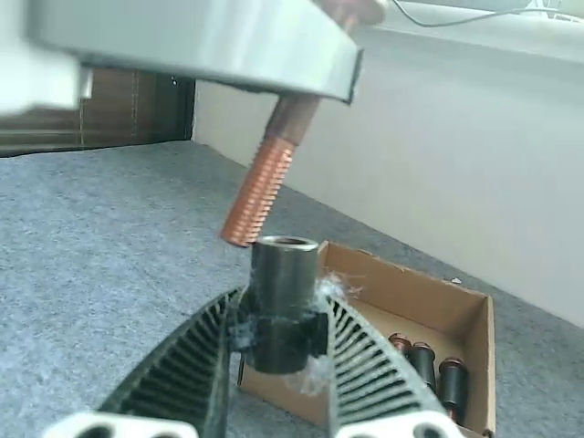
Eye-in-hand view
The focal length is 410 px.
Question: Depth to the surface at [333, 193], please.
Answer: Approx. 58.5cm

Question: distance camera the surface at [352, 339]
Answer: Approx. 10.0cm

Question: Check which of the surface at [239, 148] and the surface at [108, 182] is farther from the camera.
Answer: The surface at [239, 148]

